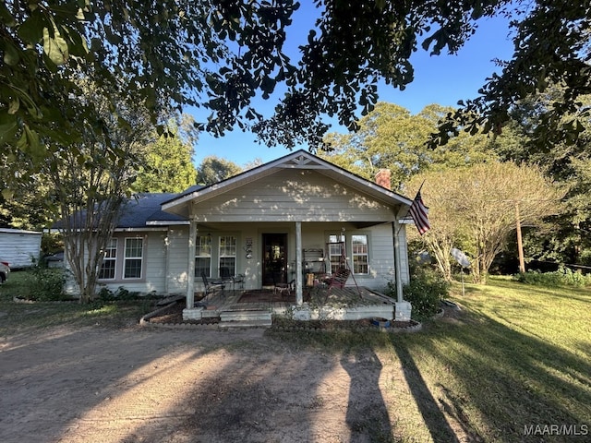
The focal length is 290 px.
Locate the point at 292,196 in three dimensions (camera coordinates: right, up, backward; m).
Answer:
(-0.09, 0.67, -7.72)

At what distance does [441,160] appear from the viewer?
24.2 metres

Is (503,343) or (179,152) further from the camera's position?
(179,152)

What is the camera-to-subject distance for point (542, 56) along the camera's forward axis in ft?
8.26

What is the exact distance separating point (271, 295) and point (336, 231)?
3.77m

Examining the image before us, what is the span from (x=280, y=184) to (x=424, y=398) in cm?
553

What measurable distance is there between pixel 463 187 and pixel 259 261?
36.5 feet

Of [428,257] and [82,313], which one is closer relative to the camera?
[82,313]

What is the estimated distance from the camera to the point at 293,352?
221 inches

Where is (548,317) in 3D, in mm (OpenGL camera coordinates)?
(7546, -2845, -8656)

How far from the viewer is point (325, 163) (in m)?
7.23

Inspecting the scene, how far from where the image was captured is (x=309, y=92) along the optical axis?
3.42 meters

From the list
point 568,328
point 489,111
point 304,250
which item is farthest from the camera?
point 304,250

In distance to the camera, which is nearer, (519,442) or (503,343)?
(519,442)

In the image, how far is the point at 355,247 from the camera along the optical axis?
38.3 feet

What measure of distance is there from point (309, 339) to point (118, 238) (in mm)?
8714

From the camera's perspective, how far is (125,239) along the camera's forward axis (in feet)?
36.5

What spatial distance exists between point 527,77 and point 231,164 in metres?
41.2

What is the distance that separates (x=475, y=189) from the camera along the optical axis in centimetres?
1464

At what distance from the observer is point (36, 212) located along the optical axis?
21.3 metres

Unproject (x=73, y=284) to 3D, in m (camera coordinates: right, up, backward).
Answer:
(-8.31, -2.37, -10.88)

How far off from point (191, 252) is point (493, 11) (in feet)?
23.4

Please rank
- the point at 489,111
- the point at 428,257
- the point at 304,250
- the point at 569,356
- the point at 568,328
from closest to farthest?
the point at 489,111
the point at 569,356
the point at 568,328
the point at 304,250
the point at 428,257
